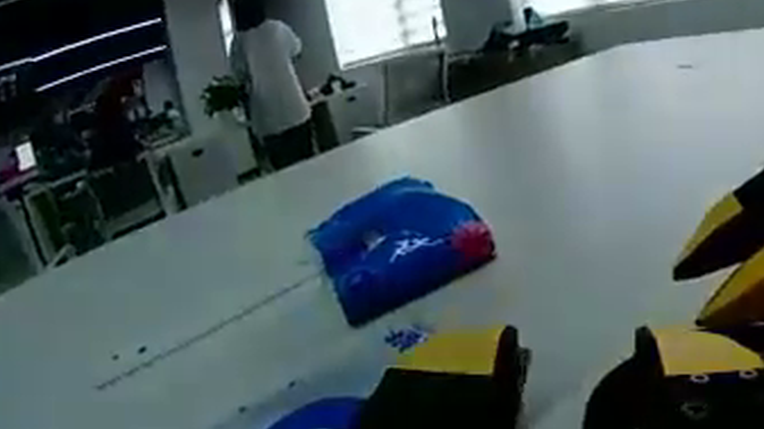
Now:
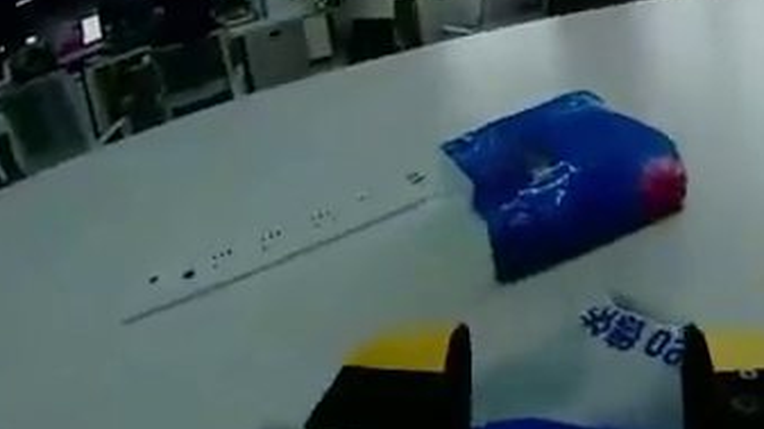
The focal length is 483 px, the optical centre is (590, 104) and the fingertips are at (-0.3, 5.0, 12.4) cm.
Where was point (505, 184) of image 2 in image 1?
[349, 255]
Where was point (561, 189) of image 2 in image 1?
[389, 254]
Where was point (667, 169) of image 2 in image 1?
[472, 229]
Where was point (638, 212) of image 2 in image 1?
[454, 264]
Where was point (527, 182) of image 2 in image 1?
[363, 252]
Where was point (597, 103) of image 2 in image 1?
[415, 185]
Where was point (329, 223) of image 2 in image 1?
[245, 300]
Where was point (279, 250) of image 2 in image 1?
[209, 323]
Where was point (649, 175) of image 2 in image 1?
[458, 236]
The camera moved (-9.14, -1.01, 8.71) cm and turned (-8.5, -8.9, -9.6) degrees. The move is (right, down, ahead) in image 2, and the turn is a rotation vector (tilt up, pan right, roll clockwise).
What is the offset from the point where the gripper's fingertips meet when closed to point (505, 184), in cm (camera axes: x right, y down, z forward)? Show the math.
In image 1: (349, 255)
Lens distortion: too large to triangulate
Depth ≈ 26.3 cm
Right of the camera ≈ -4.8 cm
Down from the camera ≈ 4.5 cm
Offset = (right, down, depth) − fingertips = (-4.8, 4.5, 26.3) − (-0.3, 5.0, 12.4) = (-4.5, -0.5, 13.9) cm
Would the fingertips close on that exact spot? no
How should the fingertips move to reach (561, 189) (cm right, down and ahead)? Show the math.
In image 1: (389, 254)
Lens distortion: too large to triangulate
Depth ≈ 26.4 cm
Right of the camera = (x − centre x) × depth ÷ focal length = (561 − 590) × 26.4 ÷ 483 = -1.6 cm
Down from the camera = (y − centre y) × depth ÷ focal length = (189 − 104) × 26.4 ÷ 483 = 4.6 cm
Offset = (right, down, depth) − fingertips = (-1.6, 4.6, 26.4) − (-0.3, 5.0, 12.4) = (-1.3, -0.4, 14.0) cm
Would the fingertips close on that exact spot? no
